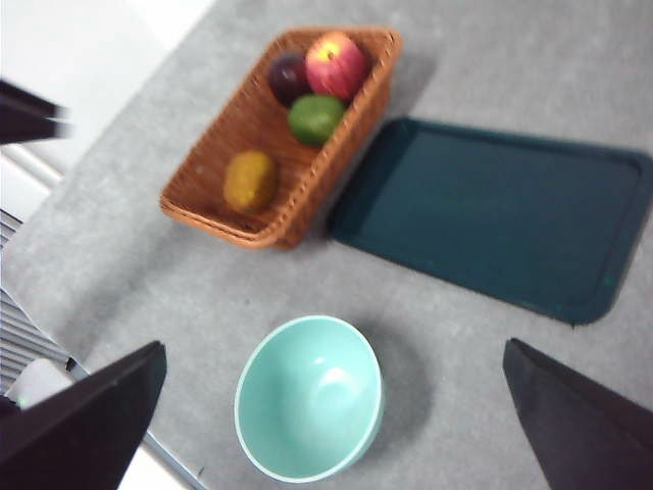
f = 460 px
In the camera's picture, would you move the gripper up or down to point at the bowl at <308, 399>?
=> Down
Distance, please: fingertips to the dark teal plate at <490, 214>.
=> Approximately 0.325 m
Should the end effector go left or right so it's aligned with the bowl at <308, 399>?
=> Left
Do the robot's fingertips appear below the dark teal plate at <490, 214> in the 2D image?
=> Yes
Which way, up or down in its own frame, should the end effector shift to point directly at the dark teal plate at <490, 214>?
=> Down
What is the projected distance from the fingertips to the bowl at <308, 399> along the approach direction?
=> Approximately 0.214 m
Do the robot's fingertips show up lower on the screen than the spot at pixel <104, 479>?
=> No
